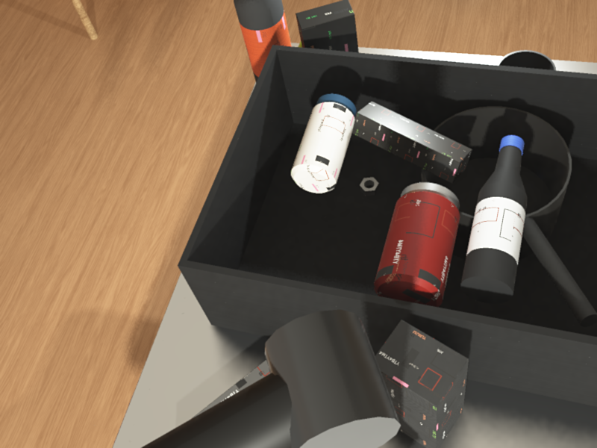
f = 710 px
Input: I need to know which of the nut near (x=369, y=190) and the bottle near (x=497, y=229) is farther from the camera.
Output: the nut
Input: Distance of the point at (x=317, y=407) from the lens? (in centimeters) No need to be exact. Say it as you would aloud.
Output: thirty-eight centimetres
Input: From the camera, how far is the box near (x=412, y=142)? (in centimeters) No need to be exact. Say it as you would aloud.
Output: ninety-six centimetres
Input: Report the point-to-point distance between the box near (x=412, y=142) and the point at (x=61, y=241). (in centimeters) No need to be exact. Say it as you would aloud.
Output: one hundred thirty-eight centimetres
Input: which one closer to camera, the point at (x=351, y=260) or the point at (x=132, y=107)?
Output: the point at (x=351, y=260)
